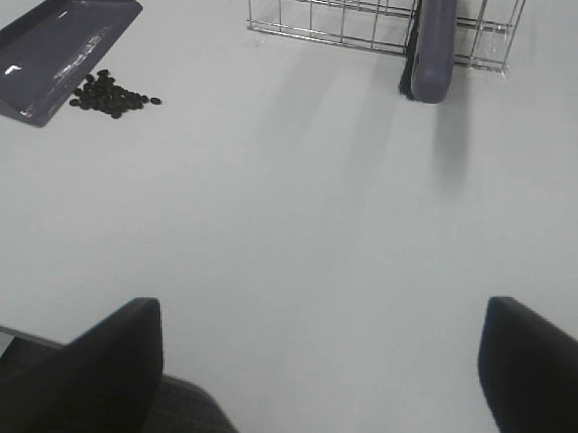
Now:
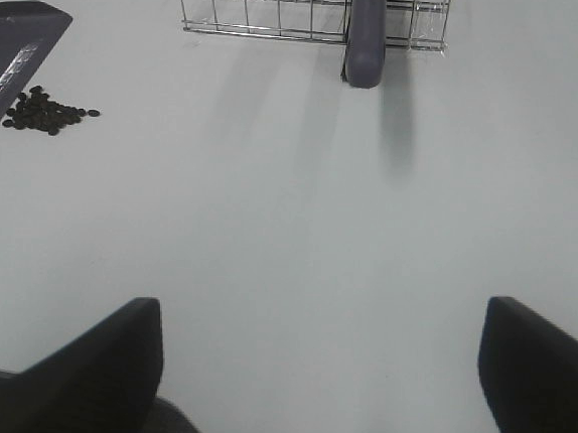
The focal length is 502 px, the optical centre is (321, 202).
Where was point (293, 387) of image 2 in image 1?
[326, 392]
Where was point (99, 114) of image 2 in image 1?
[160, 102]
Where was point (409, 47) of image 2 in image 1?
[469, 66]
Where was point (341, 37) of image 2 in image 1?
[402, 49]
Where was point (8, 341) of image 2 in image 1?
[56, 313]
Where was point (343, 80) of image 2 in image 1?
[402, 92]
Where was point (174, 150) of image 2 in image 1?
[229, 145]
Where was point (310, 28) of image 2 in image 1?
[372, 38]
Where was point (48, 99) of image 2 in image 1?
[114, 83]
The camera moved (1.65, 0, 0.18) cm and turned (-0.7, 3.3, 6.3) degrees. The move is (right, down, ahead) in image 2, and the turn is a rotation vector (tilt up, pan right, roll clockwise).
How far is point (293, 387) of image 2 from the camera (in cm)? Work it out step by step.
Match in image 1: (326, 392)
Lens distortion: small
Corrected for the turn = (326, 392) rotated by (0.7, -3.3, -6.3) degrees = (318, 385)
Shift in x = 318 - 293 = 25 px
Pixels from centre = 318 - 321 = -3 px
Depth = (focal length * move right - pixels from centre * move ahead) / shift = (502 * 1.65 - (-3) * 0.18) / 25 = (828.3 - (-0.54)) / 25 = 828.84 / 25 = 33.2 cm
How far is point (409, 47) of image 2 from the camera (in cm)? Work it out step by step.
Match in image 1: (469, 66)
Lens distortion: small
Corrected for the turn = (469, 66) rotated by (0.7, -3.3, -6.3) degrees = (423, 48)
Shift in x = 423 - 409 = 14 px
Pixels from centre = 423 - 321 = 102 px
Depth = (focal length * move right - pixels from centre * move ahead) / shift = (502 * 1.65 - 102 * 0.18) / 14 = (828.3 - 18.36) / 14 = 809.94 / 14 = 57.9 cm
